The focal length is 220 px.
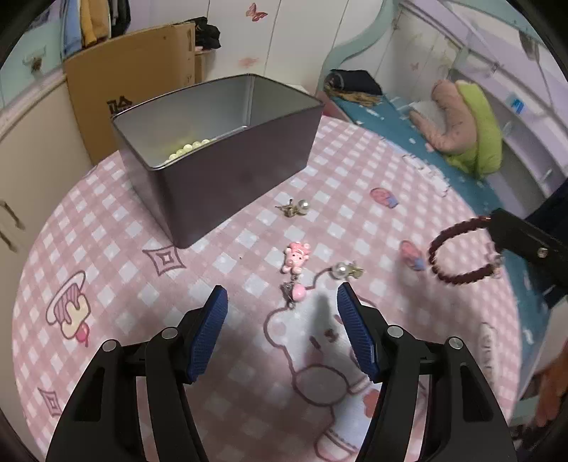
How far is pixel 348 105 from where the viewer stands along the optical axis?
3.479 feet

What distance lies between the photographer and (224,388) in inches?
3.80

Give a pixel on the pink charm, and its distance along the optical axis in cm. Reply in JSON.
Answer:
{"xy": [296, 254], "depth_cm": 14.5}

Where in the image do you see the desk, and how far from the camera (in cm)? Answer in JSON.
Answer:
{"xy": [355, 178], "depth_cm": 21.1}

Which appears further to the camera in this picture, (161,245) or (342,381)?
(161,245)

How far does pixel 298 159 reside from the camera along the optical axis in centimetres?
18.1

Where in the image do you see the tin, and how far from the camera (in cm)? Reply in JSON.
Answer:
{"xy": [227, 178], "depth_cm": 12.6}

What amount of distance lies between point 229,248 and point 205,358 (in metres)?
0.08

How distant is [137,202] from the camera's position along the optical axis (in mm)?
152

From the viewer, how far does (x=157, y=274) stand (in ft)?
0.41

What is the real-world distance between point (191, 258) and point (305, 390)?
109 millimetres

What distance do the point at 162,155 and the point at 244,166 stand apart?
101 millimetres

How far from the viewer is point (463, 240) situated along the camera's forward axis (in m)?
0.20

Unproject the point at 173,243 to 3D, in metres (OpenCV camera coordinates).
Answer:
(-0.073, 0.005, 0.137)

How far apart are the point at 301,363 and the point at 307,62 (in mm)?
1573

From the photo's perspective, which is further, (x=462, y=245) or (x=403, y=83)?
(x=403, y=83)

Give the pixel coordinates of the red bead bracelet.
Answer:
[458, 254]

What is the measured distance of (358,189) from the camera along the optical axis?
202mm

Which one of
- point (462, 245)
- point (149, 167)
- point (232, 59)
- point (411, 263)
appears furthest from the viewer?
point (232, 59)

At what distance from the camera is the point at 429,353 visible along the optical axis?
0.06 m

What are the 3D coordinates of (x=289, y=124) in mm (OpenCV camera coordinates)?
(6, -76, 136)
